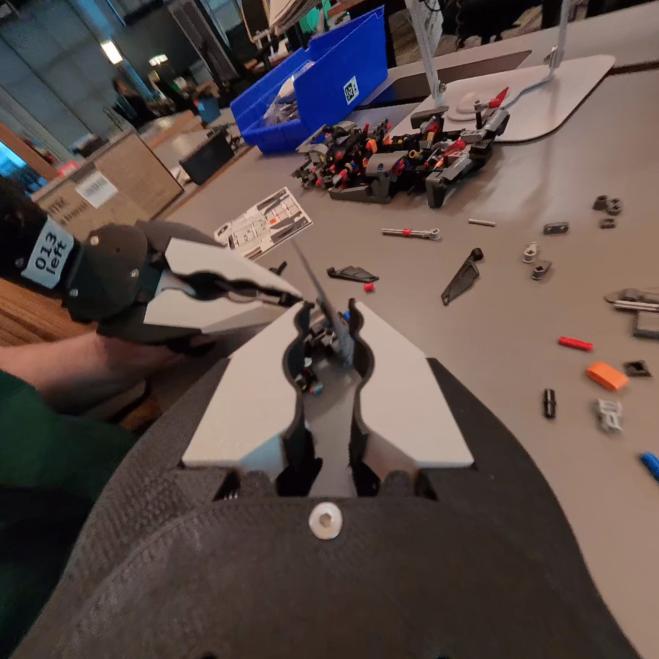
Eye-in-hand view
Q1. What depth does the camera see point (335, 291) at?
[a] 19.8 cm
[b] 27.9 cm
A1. [b]

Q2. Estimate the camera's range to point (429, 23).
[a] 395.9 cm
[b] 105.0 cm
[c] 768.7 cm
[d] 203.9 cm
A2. [d]

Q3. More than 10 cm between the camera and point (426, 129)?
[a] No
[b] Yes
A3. [b]

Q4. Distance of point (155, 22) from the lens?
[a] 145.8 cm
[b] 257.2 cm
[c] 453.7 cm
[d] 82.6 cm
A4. [c]

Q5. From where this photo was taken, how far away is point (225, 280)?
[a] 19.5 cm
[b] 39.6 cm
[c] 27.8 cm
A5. [a]

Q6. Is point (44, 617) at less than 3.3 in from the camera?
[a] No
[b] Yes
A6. [b]

